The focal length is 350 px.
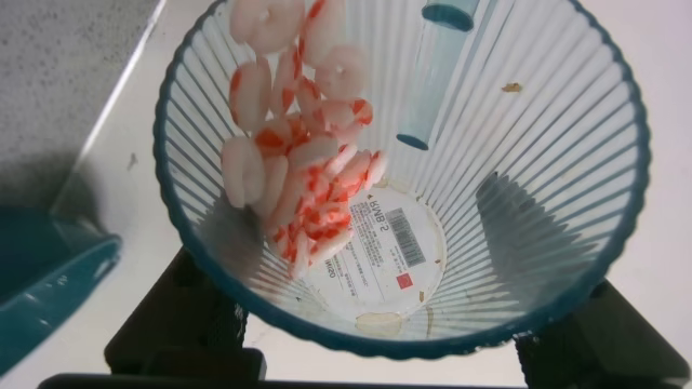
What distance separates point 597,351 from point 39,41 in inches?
10.87

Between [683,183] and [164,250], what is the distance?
17.43 inches

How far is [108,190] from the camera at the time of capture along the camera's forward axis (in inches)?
12.79

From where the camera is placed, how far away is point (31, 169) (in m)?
0.27

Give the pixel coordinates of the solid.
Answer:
(297,151)

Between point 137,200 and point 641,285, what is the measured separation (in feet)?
1.48

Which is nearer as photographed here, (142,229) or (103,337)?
(142,229)

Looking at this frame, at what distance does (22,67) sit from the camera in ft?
0.64

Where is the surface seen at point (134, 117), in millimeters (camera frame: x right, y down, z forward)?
(-172, -66, 286)

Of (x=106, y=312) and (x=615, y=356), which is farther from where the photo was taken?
(x=106, y=312)

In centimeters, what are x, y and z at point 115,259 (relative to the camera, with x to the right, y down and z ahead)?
(-21.9, 5.9, 33.4)

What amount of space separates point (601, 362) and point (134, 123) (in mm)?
328

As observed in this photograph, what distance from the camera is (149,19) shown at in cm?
24.9

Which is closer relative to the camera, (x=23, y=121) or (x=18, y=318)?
(x=23, y=121)

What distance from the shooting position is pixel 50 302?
34.4 centimetres

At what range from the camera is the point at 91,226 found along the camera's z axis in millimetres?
346

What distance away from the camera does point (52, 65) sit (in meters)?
0.21

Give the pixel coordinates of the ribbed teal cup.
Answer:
[508,161]

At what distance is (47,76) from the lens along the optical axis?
0.699 feet
